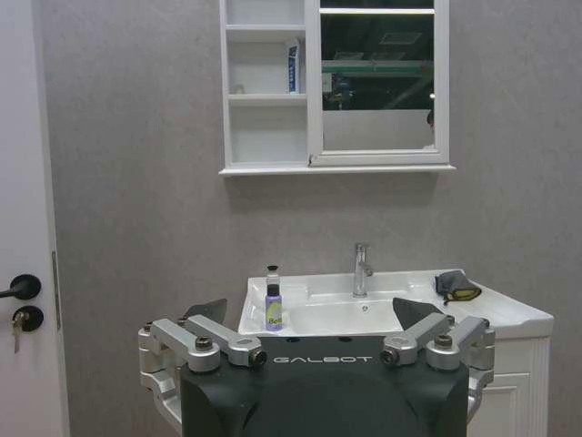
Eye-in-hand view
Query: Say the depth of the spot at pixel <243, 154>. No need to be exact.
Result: 120cm
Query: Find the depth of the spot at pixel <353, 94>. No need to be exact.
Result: 115cm
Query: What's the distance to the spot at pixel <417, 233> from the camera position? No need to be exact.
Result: 127cm
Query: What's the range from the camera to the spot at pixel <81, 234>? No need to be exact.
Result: 118cm
